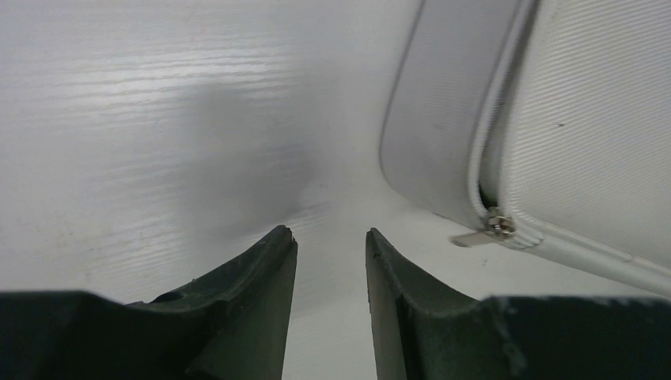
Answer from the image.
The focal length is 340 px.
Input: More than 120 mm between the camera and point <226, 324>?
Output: Nope
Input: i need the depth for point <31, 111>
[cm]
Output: 14.9 cm
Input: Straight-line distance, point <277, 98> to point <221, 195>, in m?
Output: 0.060 m
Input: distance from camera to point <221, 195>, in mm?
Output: 185 mm
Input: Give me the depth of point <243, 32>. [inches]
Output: 6.7 in
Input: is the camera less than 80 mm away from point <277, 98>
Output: Nope
